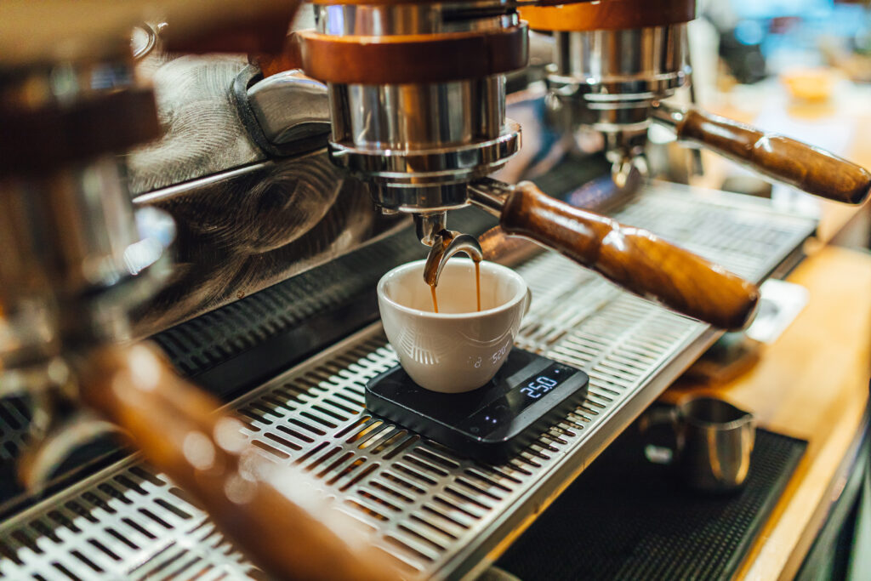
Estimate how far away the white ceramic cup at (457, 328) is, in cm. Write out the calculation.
Edge pixels: (377, 300), (531, 300)
True size ≈ 10.3 cm
Apparent size = 531 − 377 = 154 px
Focal length ≈ 750 px
Depth = focal length × true size ÷ apparent size = 750 × 10.3 ÷ 154 = 50.2 cm
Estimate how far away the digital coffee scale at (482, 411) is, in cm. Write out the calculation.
Edge pixels: (366, 411), (589, 378)
True size ≈ 15.1 cm
Apparent size = √((589 − 366)² + (411 − 378)²) = 225 px
Depth = focal length × true size ÷ apparent size = 750 × 15.1 ÷ 225 = 50.3 cm
